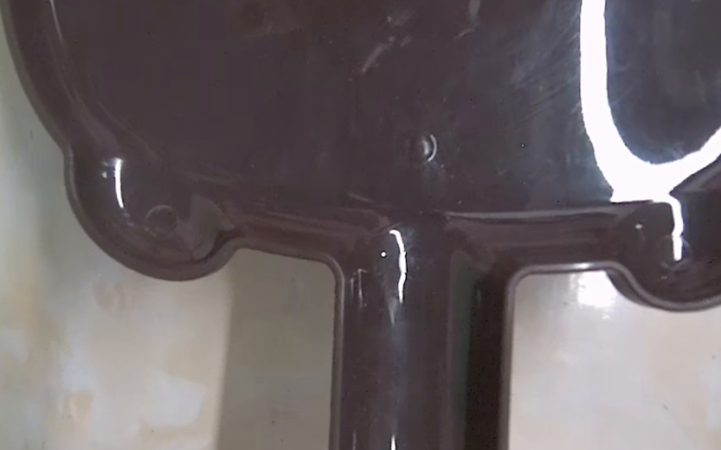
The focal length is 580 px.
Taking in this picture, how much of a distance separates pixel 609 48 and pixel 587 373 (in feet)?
0.26

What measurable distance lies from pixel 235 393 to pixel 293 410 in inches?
0.62

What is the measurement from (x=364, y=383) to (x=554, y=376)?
0.238 feet

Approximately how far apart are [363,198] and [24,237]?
0.318 feet

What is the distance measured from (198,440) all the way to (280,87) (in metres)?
0.09

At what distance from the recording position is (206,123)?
0.337 feet

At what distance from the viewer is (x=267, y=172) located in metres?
0.10

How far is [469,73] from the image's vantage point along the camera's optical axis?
0.346 ft

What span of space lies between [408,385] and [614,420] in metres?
0.08

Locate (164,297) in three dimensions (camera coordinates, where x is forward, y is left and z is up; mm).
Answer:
(146, 51, -17)

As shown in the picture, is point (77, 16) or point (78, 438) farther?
point (78, 438)

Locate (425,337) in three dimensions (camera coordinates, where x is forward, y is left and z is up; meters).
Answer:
(0.098, -0.011, -0.018)

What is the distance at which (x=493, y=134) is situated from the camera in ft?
0.34

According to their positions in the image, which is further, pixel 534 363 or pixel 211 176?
pixel 534 363

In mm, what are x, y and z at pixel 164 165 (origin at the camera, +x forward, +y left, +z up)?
(101, 35, 10)

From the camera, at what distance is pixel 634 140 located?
0.346 feet

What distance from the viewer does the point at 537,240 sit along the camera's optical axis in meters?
0.10

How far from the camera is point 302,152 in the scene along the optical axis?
0.336ft

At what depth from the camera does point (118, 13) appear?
0.10 meters

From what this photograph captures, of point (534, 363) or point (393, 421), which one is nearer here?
point (393, 421)

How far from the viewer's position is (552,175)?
0.341 feet
